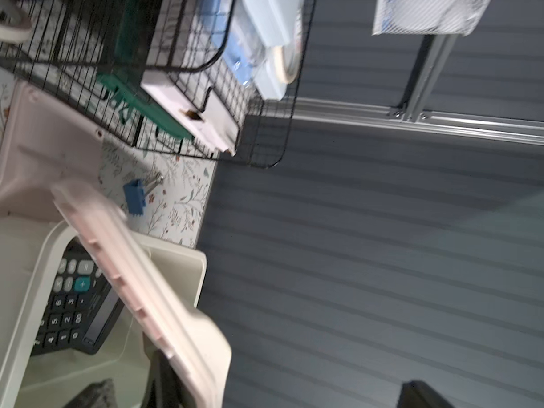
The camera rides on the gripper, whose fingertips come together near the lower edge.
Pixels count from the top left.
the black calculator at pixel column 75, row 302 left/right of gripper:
Left.
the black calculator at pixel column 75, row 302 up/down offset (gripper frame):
17 cm down.
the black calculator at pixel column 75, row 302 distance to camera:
40 cm.
